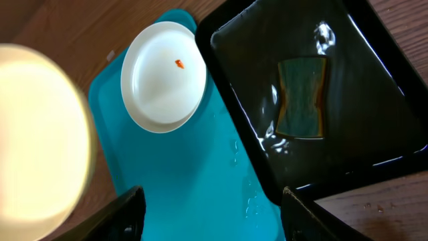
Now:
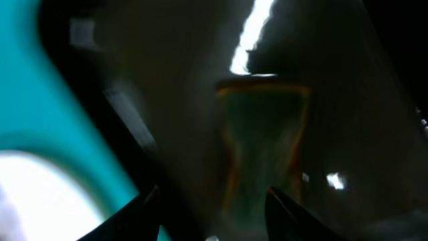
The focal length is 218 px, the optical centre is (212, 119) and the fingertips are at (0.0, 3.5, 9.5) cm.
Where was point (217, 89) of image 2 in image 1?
[277, 62]
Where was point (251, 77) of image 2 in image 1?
[296, 57]
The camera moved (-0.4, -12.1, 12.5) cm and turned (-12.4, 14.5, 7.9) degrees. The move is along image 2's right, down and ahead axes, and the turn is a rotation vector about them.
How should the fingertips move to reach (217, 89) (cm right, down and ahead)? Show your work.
Match in image 1: (277, 62)
Lens distortion: small
Without the rotation = (277, 62) rotated by (12.4, -14.5, -7.9) degrees = (211, 6)
Disparity in y = 6 - 89 = -83 px
Pixels from centre = 6 - 119 = -113 px
Depth = (focal length * move down - pixels from centre * move ahead) / disparity = (218 * (-12.1) - (-113) * 12.5) / (-83) = (-2637.8 - (-1412.5)) / (-83) = -1225.3 / (-83) = 14.8 cm
Right of the camera = (x - centre x) * depth / focal length = (217 - 212) * 14.8 / 218 = 0.3 cm
Down from the camera = (y - centre y) * depth / focal length = (89 - 119) * 14.8 / 218 = -2.0 cm
From the fingertips = (right, down, depth) - fingertips = (0.3, -2.0, 14.8) - (0.0, 3.5, 9.5) = (0.3, -5.5, 5.3) cm
Between the fingers? no
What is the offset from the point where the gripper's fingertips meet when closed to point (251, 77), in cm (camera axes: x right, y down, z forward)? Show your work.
Match in image 1: (296, 57)
Lens distortion: small
Without the rotation = (296, 57) rotated by (12.4, -14.5, -7.9) degrees = (229, -1)
Disparity in y = -1 - 77 = -78 px
Pixels from centre = -1 - 119 = -120 px
Depth = (focal length * move down - pixels from centre * move ahead) / disparity = (218 * (-12.1) - (-120) * 12.5) / (-78) = (-2637.8 - (-1500)) / (-78) = -1137.8 / (-78) = 14.6 cm
Right of the camera = (x - centre x) * depth / focal length = (251 - 212) * 14.6 / 218 = 2.6 cm
Down from the camera = (y - centre y) * depth / focal length = (77 - 119) * 14.6 / 218 = -2.8 cm
From the fingertips = (right, down, depth) - fingertips = (2.6, -2.8, 14.6) - (0.0, 3.5, 9.5) = (2.6, -6.3, 5.1) cm
Between the fingers? no
